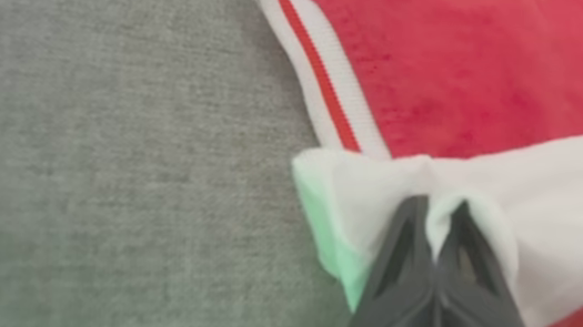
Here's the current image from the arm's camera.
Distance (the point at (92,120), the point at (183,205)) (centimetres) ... 2.7
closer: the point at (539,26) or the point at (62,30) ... point at (62,30)
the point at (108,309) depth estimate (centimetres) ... 9.8
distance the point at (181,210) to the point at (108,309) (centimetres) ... 2.1
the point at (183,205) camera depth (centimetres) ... 11.1
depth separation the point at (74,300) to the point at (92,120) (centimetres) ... 2.2
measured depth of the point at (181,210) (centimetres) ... 11.0
